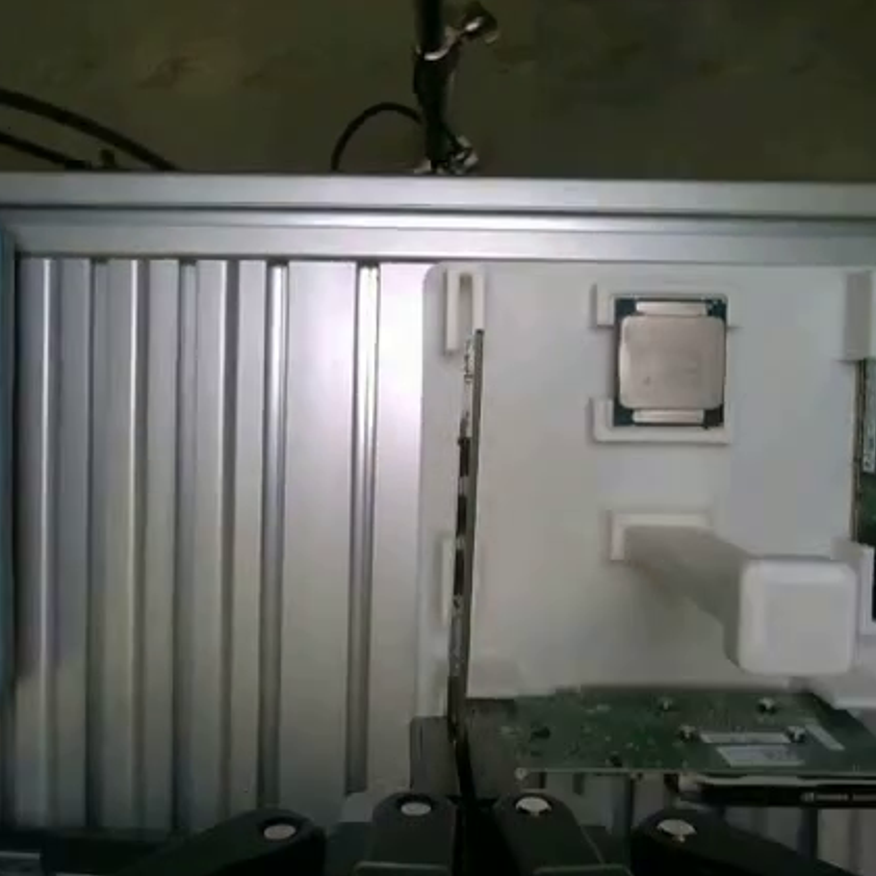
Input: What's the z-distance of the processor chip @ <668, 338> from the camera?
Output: Around 32.9 cm
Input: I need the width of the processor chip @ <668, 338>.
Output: Around 4.3 cm
